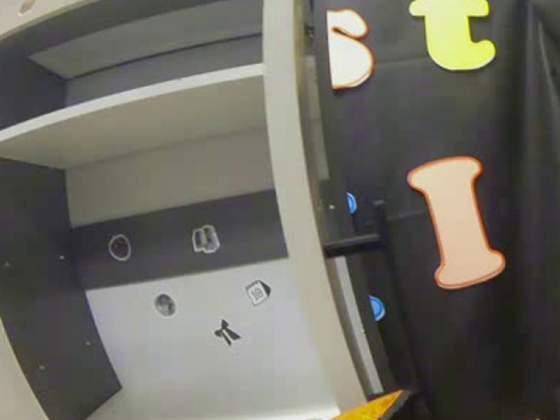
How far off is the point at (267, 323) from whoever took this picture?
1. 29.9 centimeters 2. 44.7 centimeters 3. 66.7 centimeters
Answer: 3
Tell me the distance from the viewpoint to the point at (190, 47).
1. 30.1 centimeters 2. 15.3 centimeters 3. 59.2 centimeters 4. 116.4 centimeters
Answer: 3
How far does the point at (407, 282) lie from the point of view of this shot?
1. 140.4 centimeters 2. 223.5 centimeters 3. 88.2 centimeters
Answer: 3
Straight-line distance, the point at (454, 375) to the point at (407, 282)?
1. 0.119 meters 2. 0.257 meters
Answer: 2
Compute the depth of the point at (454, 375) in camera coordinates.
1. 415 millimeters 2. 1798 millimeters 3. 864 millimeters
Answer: 3
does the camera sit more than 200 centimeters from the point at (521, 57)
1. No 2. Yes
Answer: 1
